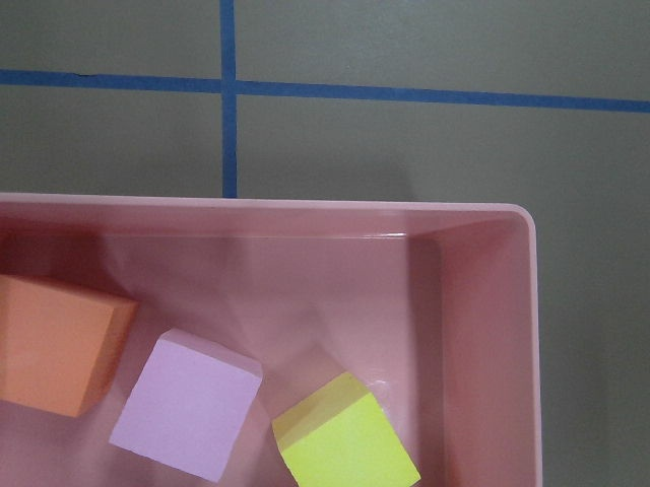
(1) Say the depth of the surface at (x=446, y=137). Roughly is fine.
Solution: 357 millimetres
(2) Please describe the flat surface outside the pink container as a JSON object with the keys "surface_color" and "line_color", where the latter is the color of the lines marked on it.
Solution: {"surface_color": "gray", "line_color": "blue"}
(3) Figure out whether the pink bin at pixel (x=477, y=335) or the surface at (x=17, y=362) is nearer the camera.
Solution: the surface at (x=17, y=362)
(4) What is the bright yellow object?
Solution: The bright yellow object is a block.
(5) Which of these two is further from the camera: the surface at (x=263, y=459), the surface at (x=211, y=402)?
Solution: the surface at (x=263, y=459)
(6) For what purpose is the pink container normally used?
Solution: Holding or storing items
